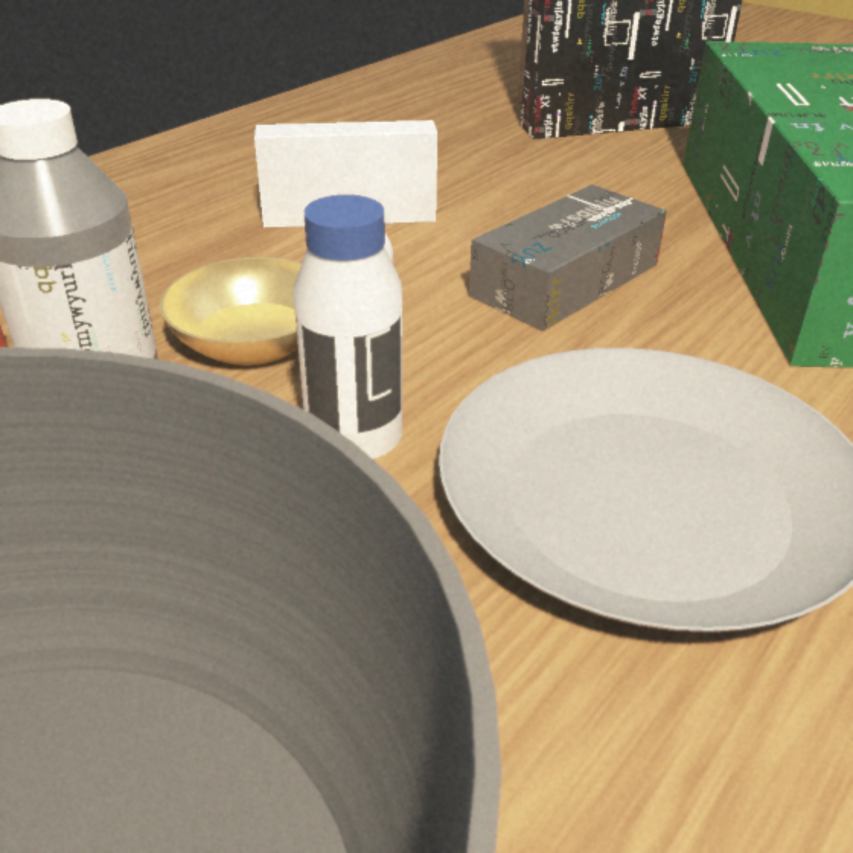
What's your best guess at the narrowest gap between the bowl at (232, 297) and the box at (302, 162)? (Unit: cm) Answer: 9
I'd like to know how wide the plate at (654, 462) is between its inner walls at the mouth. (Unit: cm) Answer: 16
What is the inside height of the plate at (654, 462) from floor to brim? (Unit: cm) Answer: 2
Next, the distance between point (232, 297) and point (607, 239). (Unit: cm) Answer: 20
